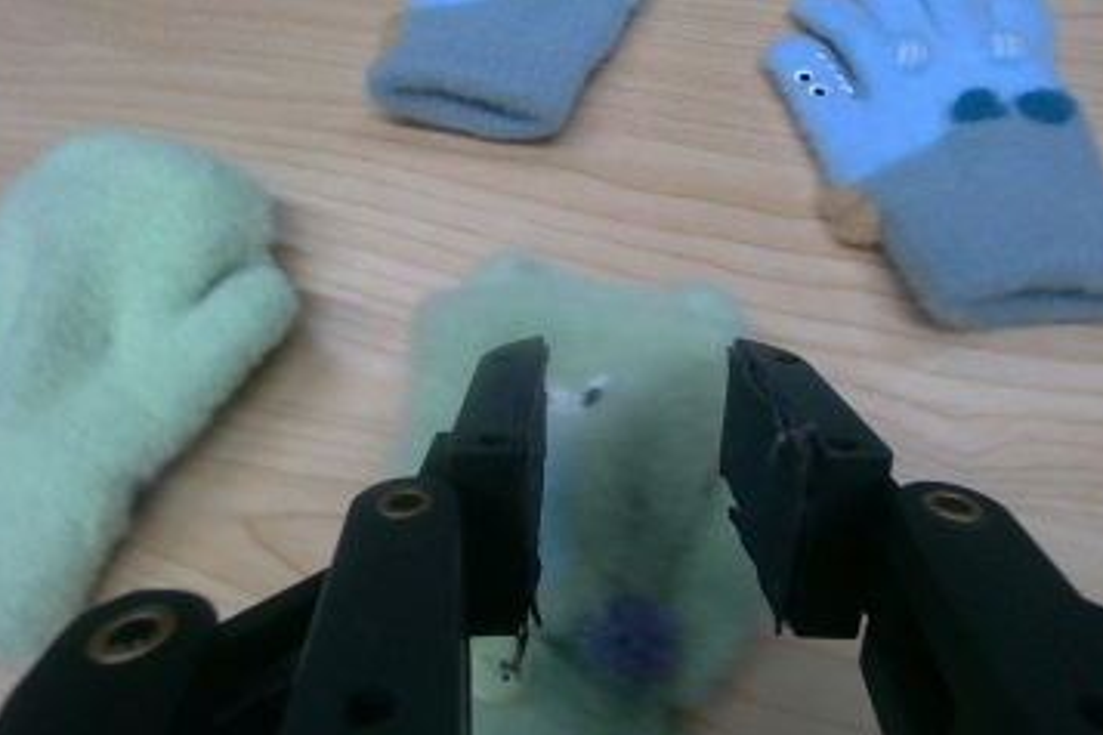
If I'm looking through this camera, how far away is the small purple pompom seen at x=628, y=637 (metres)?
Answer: around 0.124m
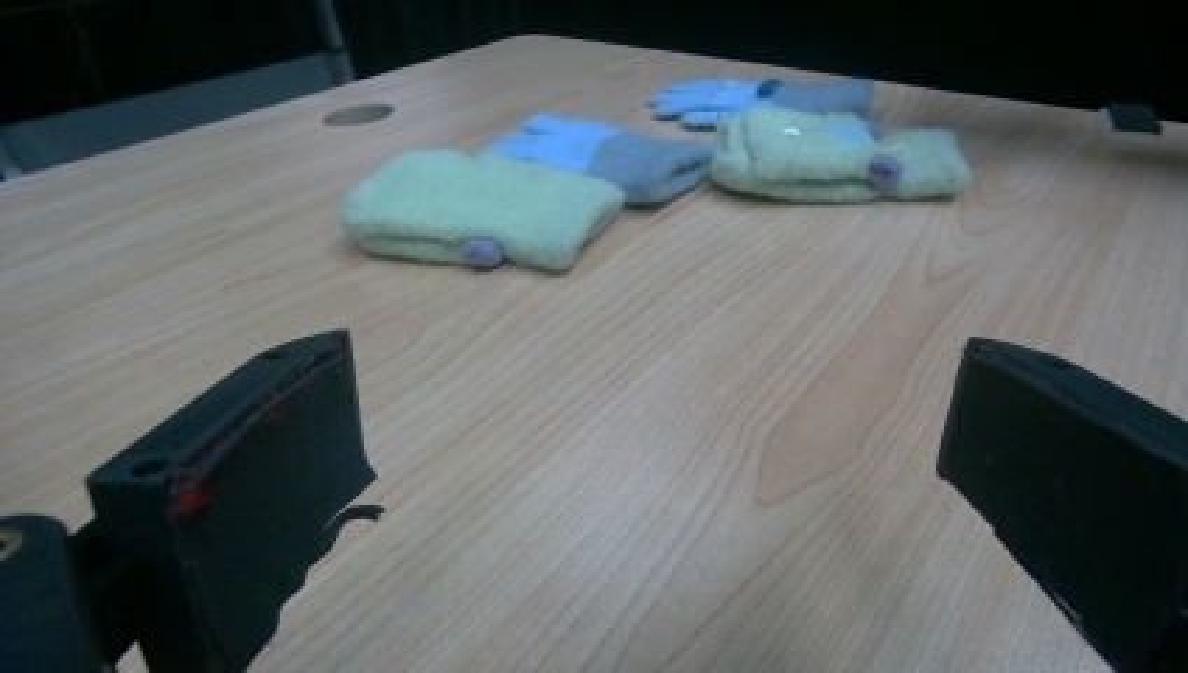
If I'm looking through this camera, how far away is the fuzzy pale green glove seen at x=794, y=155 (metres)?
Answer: around 0.272m
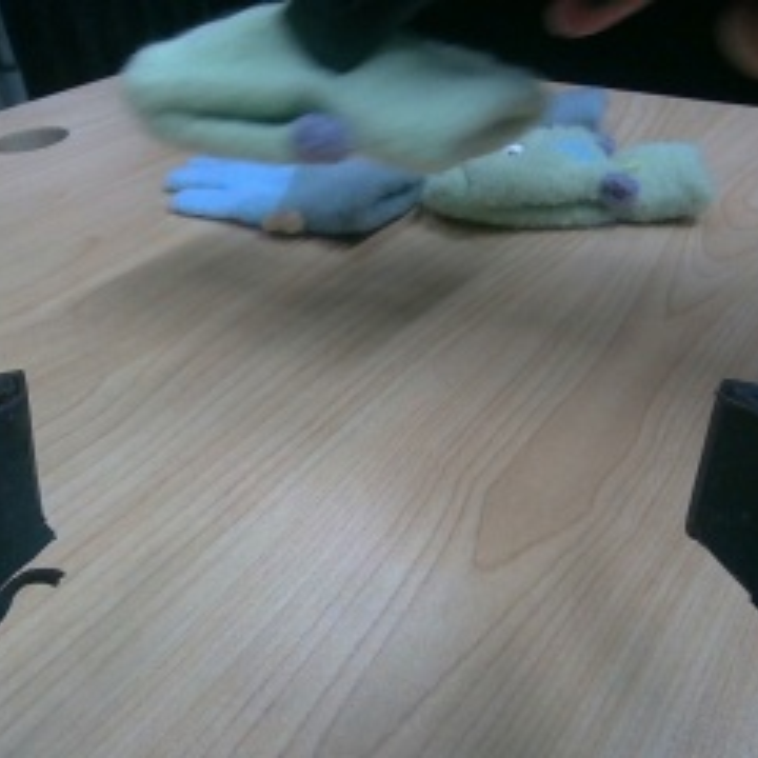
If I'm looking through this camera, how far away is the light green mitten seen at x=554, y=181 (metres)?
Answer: around 0.271m
